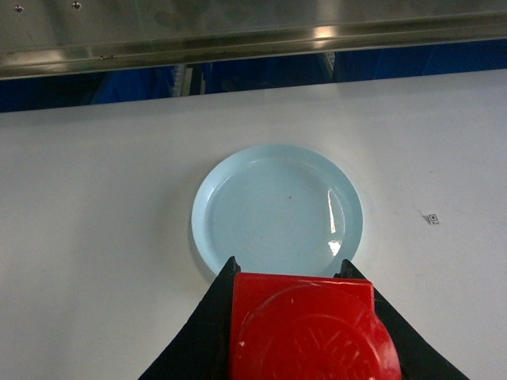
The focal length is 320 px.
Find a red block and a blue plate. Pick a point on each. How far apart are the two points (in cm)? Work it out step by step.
Red block: pixel (309, 328), depth ≈ 6.3 cm
Blue plate: pixel (277, 206), depth ≈ 36.4 cm
Difference across the image ≈ 1.8 cm
Depth difference = 36.4 - 6.3 = 30.1 cm
Total distance = √(difference across the image² + depth difference²) = √(1.8² + 30.1²) = 30.2 cm
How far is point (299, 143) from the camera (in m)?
0.41
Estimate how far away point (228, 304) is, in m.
0.07
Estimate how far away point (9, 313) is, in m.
0.31
